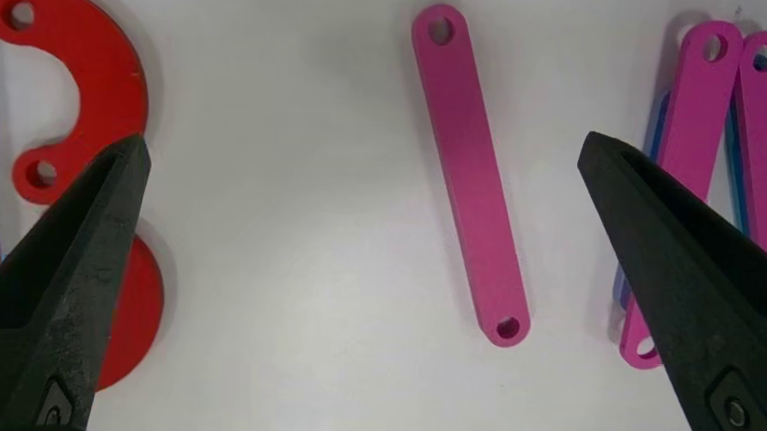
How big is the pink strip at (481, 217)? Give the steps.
Physical span: about 12.8 cm
Opposite edges: (433, 6), (510, 345)
Apparent span = sqrt((510 - 433)^2 + (345 - 6)^2) = 348 px
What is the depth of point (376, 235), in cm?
20.3
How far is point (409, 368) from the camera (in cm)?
21.6
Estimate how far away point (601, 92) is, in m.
0.20
